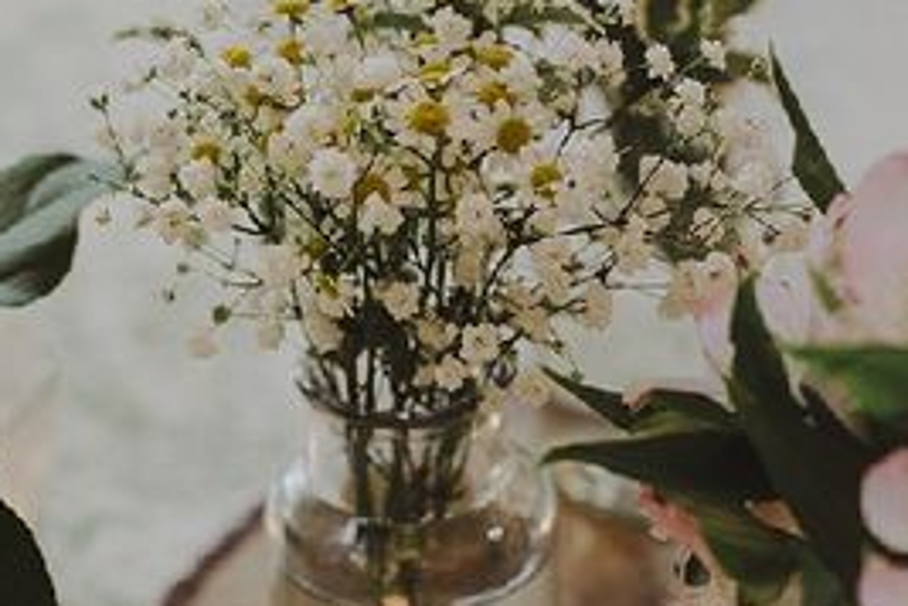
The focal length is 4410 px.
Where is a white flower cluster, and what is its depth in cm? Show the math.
Position in the image: (436, 168)
Edge pixels: (110, 148), (783, 195)
Apparent size = √((783 − 110)² + (195 − 148)²) = 675 px
Real size ≈ 14.3 cm
Distance from the camera = focal length × real size / apparent size = 4410 × 14.3 / 675 = 93.4 cm
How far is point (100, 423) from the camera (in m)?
1.279
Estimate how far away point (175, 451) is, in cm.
126.6
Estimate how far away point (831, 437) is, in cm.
84.8
